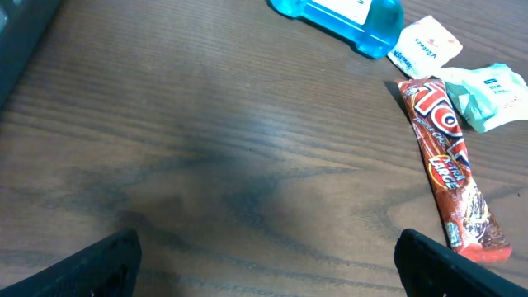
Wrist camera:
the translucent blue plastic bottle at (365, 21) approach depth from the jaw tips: 0.213 meters
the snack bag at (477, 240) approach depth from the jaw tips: 0.090 meters
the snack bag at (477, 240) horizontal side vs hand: right
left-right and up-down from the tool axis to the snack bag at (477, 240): 0.172 meters to the right, 0.089 meters down
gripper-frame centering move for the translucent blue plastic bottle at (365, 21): 0.096 meters to the right, 0.070 meters up
